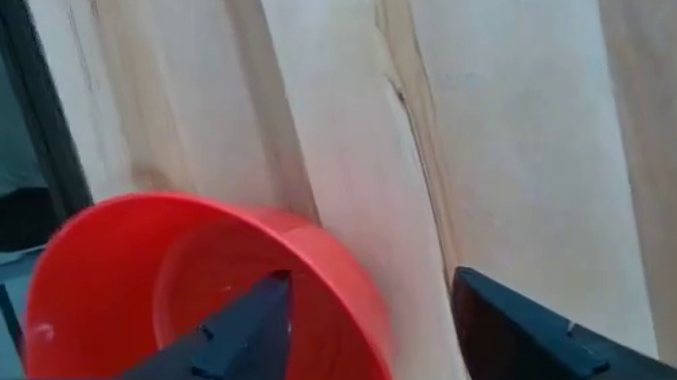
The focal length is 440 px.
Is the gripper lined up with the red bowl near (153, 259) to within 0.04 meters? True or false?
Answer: false
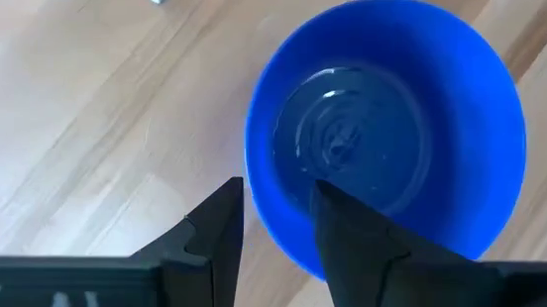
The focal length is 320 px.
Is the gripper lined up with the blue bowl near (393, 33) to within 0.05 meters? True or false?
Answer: false
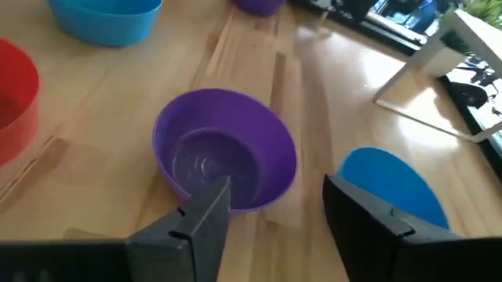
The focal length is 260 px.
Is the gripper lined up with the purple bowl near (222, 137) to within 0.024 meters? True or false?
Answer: false
